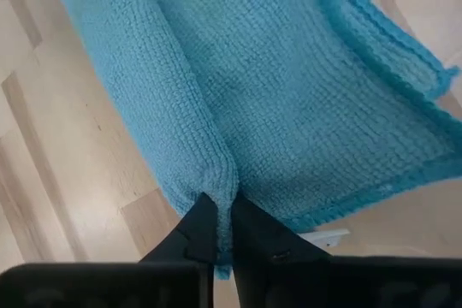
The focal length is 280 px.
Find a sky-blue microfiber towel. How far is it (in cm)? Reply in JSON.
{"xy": [274, 93], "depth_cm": 9.0}
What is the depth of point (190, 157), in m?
0.10
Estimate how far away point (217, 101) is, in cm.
9.7
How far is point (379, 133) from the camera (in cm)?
7.8
